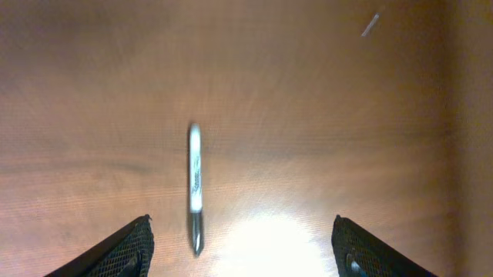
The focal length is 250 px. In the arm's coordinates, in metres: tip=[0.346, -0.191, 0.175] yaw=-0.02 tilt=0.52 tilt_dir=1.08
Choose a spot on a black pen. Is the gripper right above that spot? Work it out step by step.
Black pen: pixel (196, 174)
Spot straight below the gripper: (203, 174)
Gap right in the picture ≈ -0.008 m
Gap up in the picture ≈ 0.002 m
Picture right, in the arm's axes = (cos(yaw), sin(yaw)) = (cos(-0.02), sin(-0.02)) = (1.000, -0.020)
Picture up, in the arm's axes = (-sin(yaw), cos(yaw)) = (0.020, 1.000)
Move = gap right · picture right + gap up · picture up = -0.008 · (1.000, -0.020) + 0.002 · (0.020, 1.000) = (-0.008, 0.002) m
Goal = tip + move = (0.346, -0.191) + (-0.008, 0.002) = (0.338, -0.189) m
Length of the move = √((-0.008)² + 0.002²) = 0.008 m
Lined up (within 0.02 m)? 0.008 < 0.02, so yes
